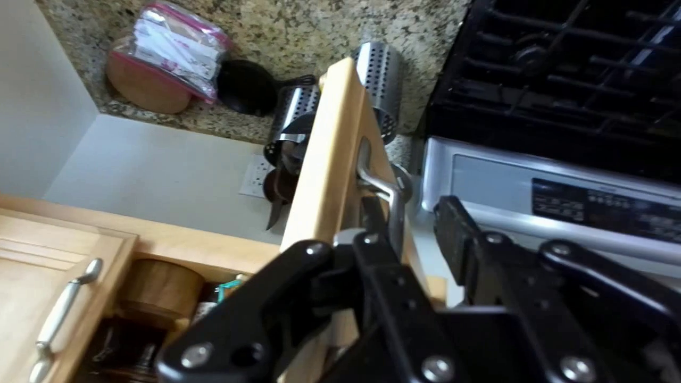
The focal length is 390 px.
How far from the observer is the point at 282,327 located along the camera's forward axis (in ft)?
0.329

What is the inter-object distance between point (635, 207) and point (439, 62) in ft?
1.618

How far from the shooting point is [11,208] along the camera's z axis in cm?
47.0

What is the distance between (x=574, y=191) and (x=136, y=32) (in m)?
0.914

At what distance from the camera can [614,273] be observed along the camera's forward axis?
0.108 metres

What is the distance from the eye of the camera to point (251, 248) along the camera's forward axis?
19.17 inches

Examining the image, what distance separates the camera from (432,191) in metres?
0.758

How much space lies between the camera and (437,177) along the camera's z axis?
772mm

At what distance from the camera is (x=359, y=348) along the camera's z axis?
85mm

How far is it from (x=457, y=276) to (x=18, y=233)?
0.504m

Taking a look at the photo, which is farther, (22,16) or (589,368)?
(22,16)

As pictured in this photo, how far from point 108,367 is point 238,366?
626mm

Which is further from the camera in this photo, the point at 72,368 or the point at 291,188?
the point at 291,188

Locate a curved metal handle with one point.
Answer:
(396, 209)

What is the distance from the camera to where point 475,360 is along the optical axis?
81 millimetres

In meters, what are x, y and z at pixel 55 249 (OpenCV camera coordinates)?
(-0.322, 0.064, 0.437)

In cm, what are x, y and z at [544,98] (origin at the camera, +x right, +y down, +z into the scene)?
(41.9, -19.6, 81.4)

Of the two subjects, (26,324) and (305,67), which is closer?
(26,324)
